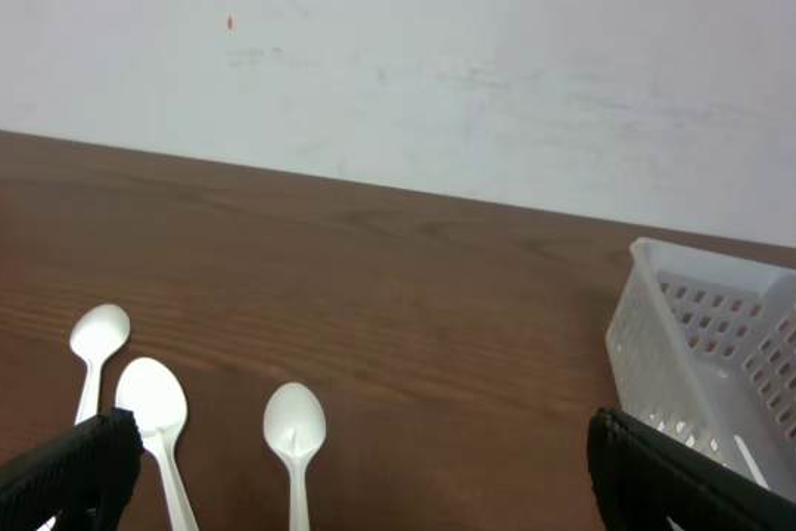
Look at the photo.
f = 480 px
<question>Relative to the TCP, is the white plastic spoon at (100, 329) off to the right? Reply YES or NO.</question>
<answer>NO</answer>
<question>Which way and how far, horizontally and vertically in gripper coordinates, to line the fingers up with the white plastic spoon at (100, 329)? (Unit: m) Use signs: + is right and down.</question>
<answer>(-0.182, 0.115)</answer>
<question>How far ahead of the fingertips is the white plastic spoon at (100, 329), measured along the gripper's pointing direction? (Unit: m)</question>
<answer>0.211</answer>
